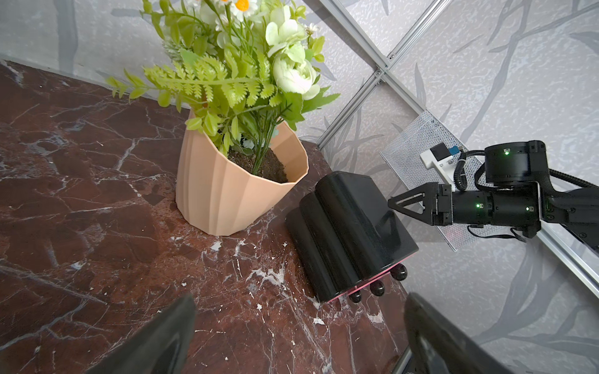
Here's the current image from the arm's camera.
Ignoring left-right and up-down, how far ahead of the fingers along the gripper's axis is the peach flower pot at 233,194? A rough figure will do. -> I'd say 19 cm.
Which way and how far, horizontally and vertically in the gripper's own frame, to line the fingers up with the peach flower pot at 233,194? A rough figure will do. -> Go 9 cm to the left and 5 cm down.
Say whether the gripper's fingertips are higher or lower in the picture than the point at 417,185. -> The gripper's fingertips are lower in the picture.
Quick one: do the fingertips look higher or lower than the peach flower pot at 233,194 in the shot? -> The fingertips are lower in the shot.
